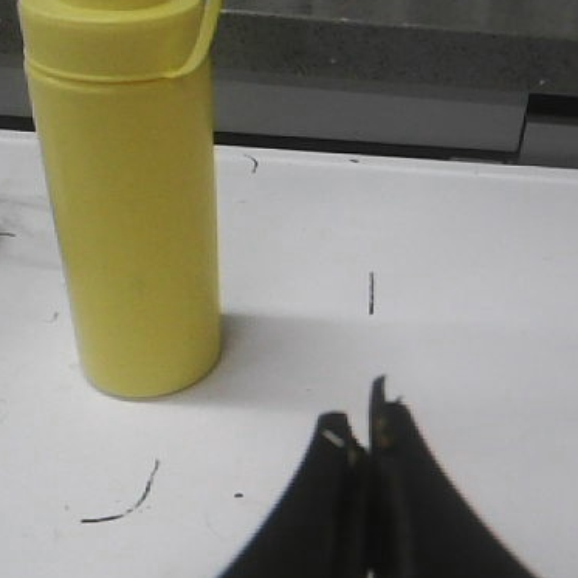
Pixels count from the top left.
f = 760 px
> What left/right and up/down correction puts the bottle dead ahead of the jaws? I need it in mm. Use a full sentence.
In its own frame, the gripper should go toward the bottle by 82 mm left and 4 mm up.
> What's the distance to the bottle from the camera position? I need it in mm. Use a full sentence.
The estimated depth of the bottle from the camera is 266 mm.
